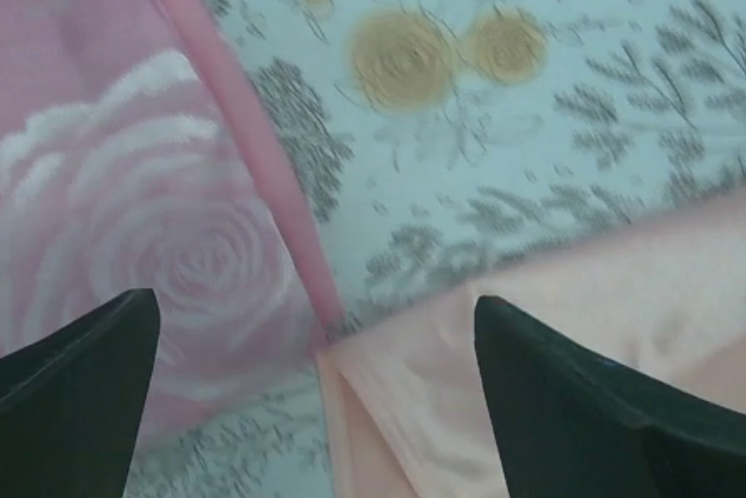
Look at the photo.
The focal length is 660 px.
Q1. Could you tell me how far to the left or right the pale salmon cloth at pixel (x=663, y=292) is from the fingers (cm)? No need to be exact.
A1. 13 centimetres to the right, approximately.

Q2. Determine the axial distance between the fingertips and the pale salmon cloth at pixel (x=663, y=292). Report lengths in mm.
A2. The pale salmon cloth at pixel (x=663, y=292) is 61 millimetres ahead.

